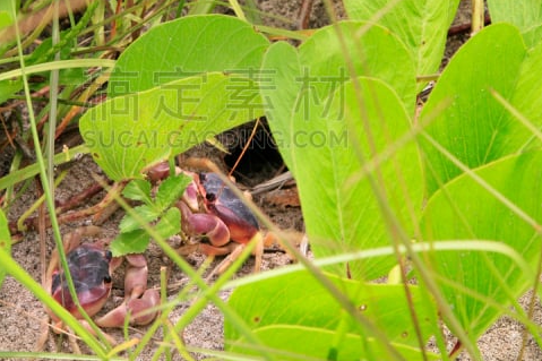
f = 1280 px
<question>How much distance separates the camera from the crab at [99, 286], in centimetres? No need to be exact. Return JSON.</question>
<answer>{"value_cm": 54}</answer>
